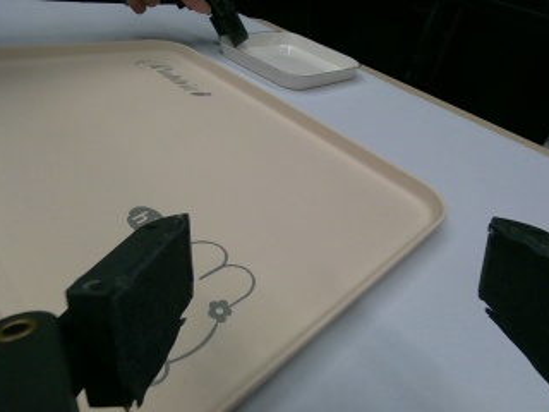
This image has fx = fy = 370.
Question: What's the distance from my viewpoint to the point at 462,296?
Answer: It's about 8.4 inches away.

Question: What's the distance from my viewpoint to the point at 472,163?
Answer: It's about 13.6 inches away.

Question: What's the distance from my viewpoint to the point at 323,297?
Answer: It's about 7.7 inches away.

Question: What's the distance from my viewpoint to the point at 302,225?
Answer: It's about 9.4 inches away.

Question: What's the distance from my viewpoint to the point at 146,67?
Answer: It's about 15.8 inches away.

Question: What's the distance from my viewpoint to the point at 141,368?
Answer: It's about 2.9 inches away.

